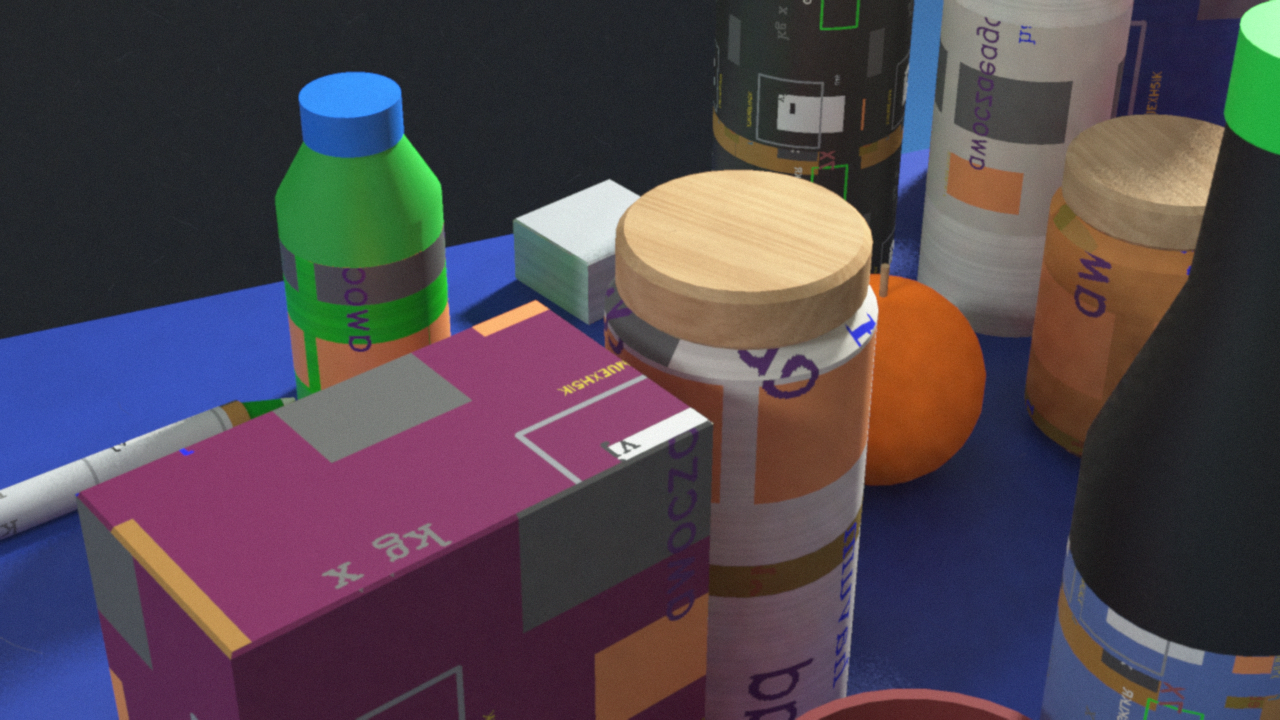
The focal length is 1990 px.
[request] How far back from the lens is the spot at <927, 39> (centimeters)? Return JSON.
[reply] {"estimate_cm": 296.4}
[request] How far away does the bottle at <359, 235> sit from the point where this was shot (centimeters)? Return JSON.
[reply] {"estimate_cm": 58.8}
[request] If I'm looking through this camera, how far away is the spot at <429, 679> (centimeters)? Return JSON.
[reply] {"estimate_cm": 37.1}
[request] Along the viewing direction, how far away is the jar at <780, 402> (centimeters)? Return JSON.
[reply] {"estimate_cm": 43.5}
